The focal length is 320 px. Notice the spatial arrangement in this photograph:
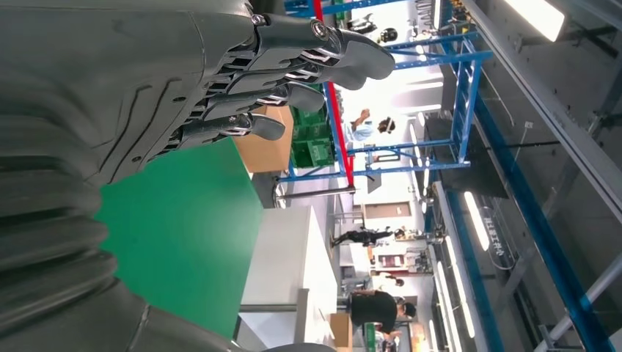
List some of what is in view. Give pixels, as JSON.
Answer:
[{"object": "table", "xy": [183, 235]}]

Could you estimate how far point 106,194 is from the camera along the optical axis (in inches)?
16.59
